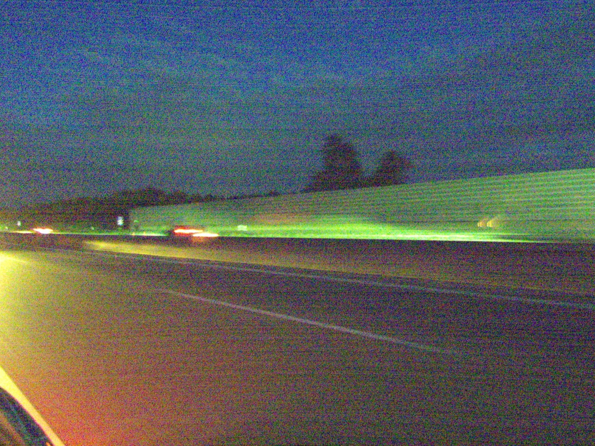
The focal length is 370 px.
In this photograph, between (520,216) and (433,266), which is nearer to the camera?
(433,266)

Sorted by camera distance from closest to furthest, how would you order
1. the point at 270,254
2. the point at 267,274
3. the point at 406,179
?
the point at 267,274
the point at 270,254
the point at 406,179

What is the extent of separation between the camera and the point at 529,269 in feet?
25.7

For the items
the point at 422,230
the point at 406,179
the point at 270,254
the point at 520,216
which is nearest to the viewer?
the point at 270,254

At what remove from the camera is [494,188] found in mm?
25804

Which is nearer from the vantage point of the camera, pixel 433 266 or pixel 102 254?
pixel 433 266

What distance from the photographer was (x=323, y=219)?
119 feet

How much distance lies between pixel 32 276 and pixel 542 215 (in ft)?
89.7

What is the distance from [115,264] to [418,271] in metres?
12.5

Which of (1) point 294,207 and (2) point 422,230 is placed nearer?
(2) point 422,230

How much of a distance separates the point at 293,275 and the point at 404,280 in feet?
10.3

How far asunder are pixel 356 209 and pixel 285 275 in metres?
23.8

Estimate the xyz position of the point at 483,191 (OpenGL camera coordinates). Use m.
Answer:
(13.35, 2.18, -26.35)

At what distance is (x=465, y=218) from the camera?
1070 inches

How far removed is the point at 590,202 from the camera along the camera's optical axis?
72.9 ft

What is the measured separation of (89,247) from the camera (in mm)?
25463

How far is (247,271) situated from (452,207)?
2082cm

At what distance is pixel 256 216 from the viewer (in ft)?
142

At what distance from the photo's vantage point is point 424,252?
9.41 m

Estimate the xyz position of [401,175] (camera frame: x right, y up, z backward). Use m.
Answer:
(15.32, 6.75, -54.39)

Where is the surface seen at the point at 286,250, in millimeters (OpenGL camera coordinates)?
(-381, -924, -12824)

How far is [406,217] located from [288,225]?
1352 centimetres

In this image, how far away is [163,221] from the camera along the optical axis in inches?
2290
